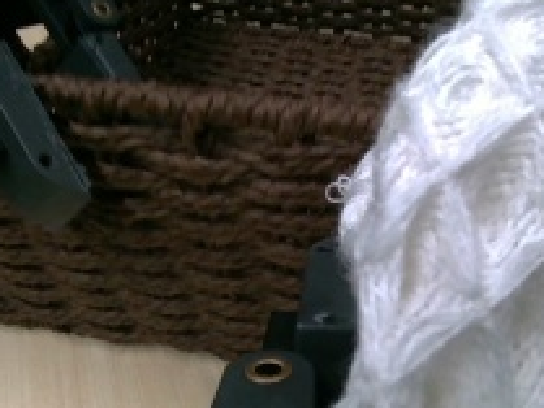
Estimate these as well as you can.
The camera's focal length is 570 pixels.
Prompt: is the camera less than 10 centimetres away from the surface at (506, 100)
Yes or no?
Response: Yes

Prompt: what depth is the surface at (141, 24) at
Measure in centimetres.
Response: 35.1

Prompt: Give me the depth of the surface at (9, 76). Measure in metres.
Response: 0.137

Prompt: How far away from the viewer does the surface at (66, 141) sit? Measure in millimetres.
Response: 151

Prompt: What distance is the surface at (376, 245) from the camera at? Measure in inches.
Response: 2.5

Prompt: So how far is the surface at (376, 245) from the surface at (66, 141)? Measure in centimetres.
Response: 11.0

